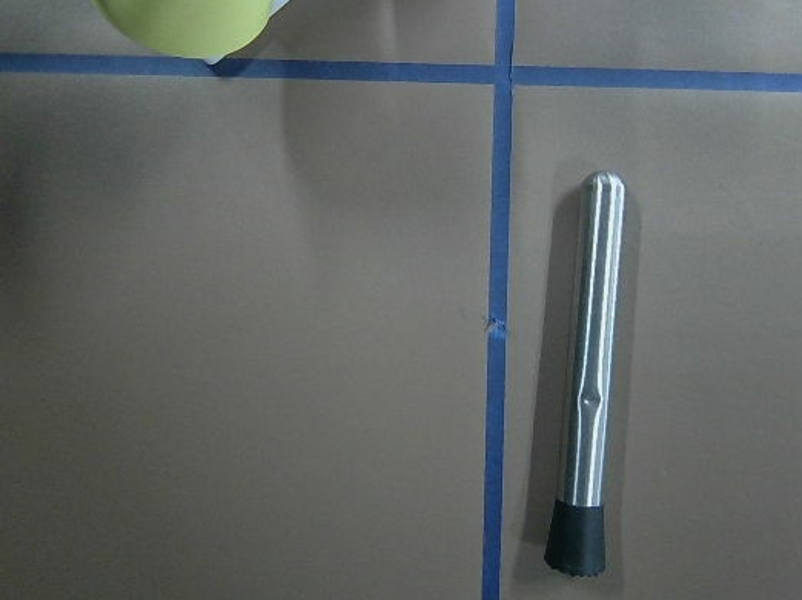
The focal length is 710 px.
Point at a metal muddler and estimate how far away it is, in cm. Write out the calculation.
Location: (575, 543)
Edges: (573, 574), (595, 174)
Apparent size = sqrt((595 - 573)**2 + (574 - 174)**2) = 401 px
True size ~ 20.6 cm
Distance from the camera = focal length * true size / apparent size = 710 * 20.6 / 401 = 36.5 cm
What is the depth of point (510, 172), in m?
0.380
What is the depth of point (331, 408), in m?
0.384
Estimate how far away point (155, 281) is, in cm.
37.9
